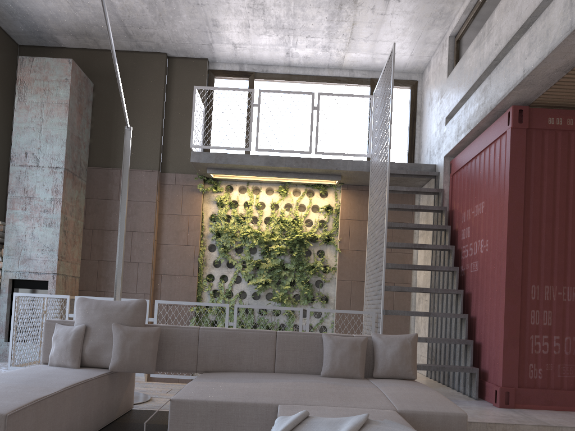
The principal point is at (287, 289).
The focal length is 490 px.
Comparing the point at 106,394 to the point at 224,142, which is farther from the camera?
the point at 224,142

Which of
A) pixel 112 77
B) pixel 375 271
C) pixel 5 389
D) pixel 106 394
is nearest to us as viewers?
pixel 5 389

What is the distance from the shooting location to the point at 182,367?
3.92m

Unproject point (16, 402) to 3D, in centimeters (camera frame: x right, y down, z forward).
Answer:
(-137, 57, 249)

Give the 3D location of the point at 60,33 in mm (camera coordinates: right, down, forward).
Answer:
(-3578, -4030, 7757)

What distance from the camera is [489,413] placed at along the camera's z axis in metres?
4.63

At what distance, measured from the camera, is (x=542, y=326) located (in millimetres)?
5013

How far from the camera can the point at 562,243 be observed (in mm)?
5049

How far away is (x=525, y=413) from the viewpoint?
15.5 feet

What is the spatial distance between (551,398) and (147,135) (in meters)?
6.91

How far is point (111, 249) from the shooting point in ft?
26.3

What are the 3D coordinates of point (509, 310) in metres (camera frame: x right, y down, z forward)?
(2.25, 0.21, 5.00)

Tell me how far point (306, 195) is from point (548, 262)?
439cm

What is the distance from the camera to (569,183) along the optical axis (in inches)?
200

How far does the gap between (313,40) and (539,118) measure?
391 cm

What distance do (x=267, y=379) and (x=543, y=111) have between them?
13.3 ft

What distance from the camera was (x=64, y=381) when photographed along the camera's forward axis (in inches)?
121

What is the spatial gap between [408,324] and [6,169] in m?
7.01

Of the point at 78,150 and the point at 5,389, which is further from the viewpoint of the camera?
the point at 78,150

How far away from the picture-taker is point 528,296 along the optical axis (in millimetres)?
5027

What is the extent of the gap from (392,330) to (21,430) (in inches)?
251

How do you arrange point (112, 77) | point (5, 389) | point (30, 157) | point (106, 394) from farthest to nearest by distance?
1. point (112, 77)
2. point (30, 157)
3. point (106, 394)
4. point (5, 389)

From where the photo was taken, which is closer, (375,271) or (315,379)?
(315,379)
